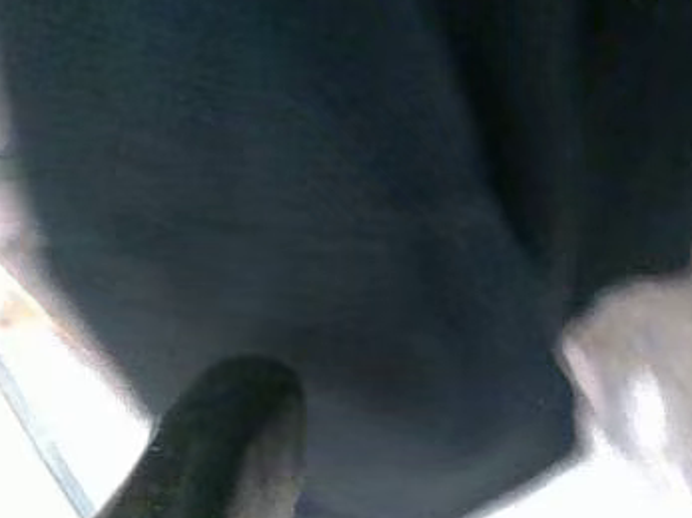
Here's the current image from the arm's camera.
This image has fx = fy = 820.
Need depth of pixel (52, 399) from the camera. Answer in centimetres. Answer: 75.6
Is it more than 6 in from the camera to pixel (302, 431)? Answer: No.
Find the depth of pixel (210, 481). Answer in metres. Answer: 0.069
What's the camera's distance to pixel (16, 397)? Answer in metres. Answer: 0.628
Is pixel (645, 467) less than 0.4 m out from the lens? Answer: No.
